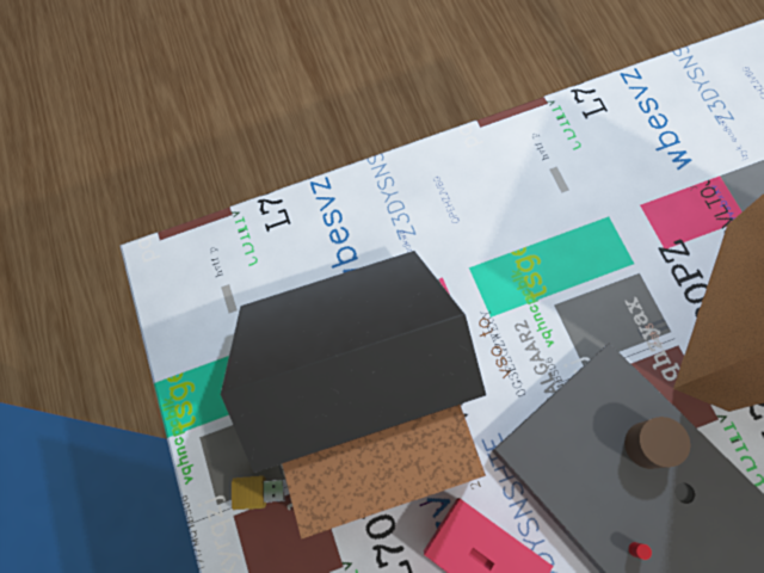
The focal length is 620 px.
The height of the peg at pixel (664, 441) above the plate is 2.6cm.
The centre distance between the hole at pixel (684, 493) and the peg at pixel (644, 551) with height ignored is 4.3cm.
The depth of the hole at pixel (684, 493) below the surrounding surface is 0.4cm.
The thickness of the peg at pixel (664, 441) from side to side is 2.7cm.
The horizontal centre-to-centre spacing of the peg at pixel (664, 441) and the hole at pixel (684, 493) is 3.2cm.
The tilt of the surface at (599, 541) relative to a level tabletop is 0°.
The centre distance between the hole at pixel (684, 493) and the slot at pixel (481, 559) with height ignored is 12.2cm.
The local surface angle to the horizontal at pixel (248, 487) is 1°.
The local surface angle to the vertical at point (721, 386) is 0°.
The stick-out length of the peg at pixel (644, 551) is 1.4cm.
